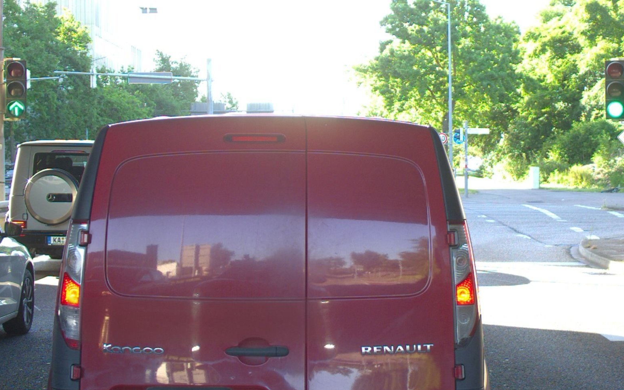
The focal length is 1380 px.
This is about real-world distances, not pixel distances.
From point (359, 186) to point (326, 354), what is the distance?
64 cm

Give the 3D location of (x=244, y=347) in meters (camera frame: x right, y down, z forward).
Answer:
(-0.25, 0.56, 5.09)

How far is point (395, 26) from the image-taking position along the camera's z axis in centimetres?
7623

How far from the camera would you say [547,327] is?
13.8 m

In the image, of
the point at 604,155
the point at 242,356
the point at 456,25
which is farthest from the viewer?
the point at 604,155

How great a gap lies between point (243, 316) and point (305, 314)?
9.2 inches

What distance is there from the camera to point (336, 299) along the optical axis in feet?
16.8

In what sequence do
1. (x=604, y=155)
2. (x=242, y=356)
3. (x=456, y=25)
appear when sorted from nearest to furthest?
(x=242, y=356)
(x=456, y=25)
(x=604, y=155)

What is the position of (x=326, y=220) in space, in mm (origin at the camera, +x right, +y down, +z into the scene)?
(55, 96, 5113)

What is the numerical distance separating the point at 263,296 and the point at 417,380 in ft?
2.15

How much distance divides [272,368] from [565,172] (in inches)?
2866

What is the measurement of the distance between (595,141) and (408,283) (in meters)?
74.7

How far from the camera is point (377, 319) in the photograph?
5116mm

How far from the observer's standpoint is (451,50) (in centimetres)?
7081

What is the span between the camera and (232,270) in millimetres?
5095

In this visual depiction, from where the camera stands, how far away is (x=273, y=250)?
5084 millimetres

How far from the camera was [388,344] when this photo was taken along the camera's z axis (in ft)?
16.8

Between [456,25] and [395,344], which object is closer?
[395,344]

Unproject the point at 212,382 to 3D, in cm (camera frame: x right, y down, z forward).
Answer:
(-37, 69, 509)

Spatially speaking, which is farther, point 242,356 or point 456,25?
point 456,25

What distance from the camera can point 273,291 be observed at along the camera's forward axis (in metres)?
5.10

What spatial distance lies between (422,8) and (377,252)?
6848cm
